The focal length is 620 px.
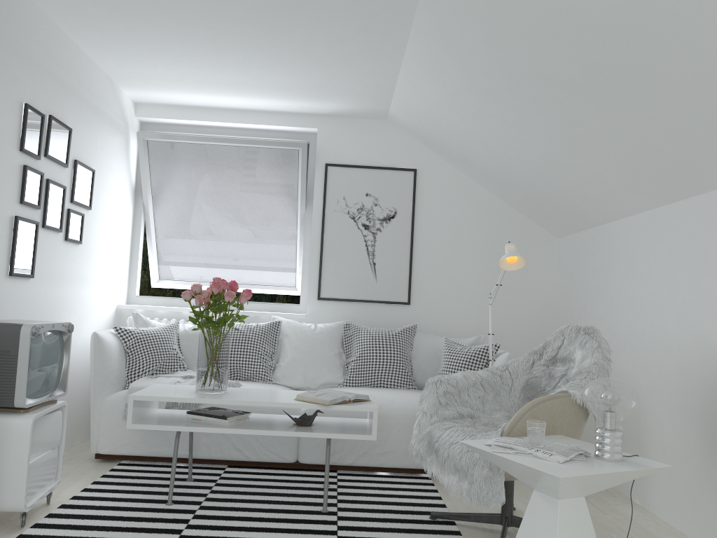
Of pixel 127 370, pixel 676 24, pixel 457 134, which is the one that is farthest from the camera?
pixel 457 134

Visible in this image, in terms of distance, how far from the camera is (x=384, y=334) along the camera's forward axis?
4343 mm

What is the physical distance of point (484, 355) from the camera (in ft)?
12.9

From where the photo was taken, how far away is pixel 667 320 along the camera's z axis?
10.6 feet

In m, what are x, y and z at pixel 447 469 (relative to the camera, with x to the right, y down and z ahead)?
(0.39, 0.88, 2.72)

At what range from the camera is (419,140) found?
192 inches

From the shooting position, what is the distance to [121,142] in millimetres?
4585

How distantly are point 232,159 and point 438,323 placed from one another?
6.73 feet

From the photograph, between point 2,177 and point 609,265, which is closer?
point 2,177

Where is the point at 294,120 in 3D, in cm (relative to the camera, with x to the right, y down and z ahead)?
(-51, -117, 490)

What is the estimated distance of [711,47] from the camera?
2.10 meters

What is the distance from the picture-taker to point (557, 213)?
441cm

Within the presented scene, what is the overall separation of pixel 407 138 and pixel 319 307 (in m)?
1.50

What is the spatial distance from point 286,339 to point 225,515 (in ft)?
5.29

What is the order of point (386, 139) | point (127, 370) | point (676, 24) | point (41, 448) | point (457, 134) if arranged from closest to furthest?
point (676, 24), point (41, 448), point (127, 370), point (457, 134), point (386, 139)

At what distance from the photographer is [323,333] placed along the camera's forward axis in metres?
4.35

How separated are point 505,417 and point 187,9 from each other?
264 cm

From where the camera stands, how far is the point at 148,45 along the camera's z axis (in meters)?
3.72

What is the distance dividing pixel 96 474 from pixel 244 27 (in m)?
2.58

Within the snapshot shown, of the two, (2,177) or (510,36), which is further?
(2,177)

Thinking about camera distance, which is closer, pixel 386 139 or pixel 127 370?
pixel 127 370

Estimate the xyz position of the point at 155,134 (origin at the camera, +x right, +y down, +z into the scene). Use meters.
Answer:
(-1.54, -1.02, 4.72)

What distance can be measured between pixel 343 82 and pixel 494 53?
1.39 metres
